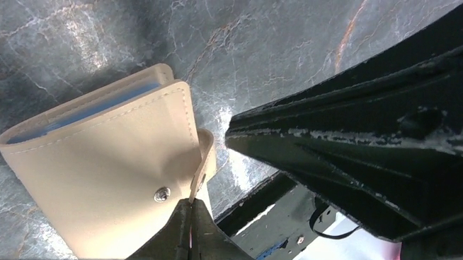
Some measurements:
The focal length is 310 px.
How far back from the lens is the tan card holder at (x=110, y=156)? [centimeters] -> About 12.5 cm
The tan card holder, left of the hand or right of it? -> Left
